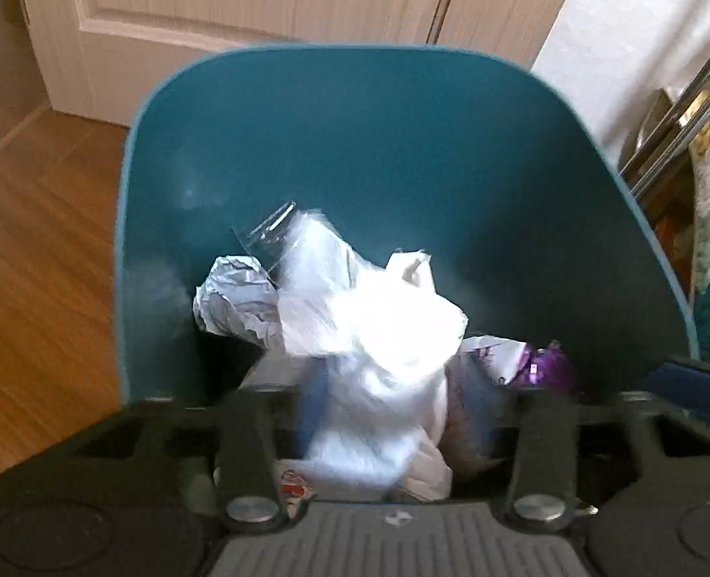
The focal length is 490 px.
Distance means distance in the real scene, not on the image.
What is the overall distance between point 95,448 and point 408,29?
1.813ft

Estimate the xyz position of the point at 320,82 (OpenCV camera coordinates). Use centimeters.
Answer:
(-1.9, -10.8, 24.2)

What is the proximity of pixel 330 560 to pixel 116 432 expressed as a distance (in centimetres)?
5.3

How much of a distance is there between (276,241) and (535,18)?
38.5cm

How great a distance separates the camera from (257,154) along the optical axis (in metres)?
0.27

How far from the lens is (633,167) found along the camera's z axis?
56.5cm

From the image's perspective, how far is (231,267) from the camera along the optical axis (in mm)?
309

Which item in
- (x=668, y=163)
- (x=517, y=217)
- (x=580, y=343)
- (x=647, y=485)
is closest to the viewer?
(x=647, y=485)

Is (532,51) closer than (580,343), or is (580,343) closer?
(580,343)

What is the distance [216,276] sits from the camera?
308 mm

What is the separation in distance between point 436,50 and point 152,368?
20.7cm

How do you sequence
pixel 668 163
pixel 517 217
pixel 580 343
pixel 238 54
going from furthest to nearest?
pixel 668 163 > pixel 517 217 > pixel 580 343 > pixel 238 54

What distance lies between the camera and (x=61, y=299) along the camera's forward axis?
0.61 meters

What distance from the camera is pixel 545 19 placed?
44.8 cm

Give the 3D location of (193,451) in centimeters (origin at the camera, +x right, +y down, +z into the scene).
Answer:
(-3.0, 3.1, 8.4)

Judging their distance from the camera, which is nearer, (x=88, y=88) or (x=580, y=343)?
(x=580, y=343)

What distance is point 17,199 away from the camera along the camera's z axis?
2.196ft

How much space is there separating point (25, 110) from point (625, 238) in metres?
1.01

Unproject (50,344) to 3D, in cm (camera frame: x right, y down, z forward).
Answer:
(-42.4, 8.6, 58.2)

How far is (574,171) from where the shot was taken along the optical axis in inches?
9.27

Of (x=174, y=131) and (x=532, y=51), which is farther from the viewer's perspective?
(x=532, y=51)

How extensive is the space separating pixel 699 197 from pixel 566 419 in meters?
0.51

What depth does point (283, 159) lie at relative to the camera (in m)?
0.28
